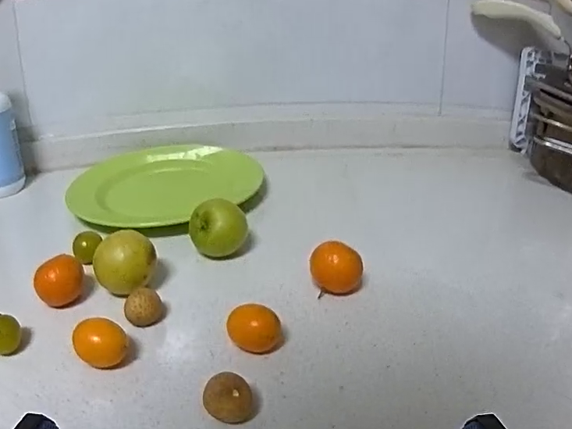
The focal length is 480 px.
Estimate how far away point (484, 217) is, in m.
0.471
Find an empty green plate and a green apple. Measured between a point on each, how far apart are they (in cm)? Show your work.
Empty green plate: pixel (165, 186), depth: about 53.4 cm
Green apple: pixel (218, 227), depth: about 38.5 cm
Offset in the image plane: about 9.6 cm
Depth offset = 53.4 - 38.5 = 14.9 cm
Total distance = sqrt(offset in the image plane^2 + depth offset^2) = sqrt(9.6^2 + 14.9^2) = 17.7 cm
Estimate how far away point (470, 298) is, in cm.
35.4
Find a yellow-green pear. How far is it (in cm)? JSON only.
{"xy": [125, 262], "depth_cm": 34.4}
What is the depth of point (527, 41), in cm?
58.2
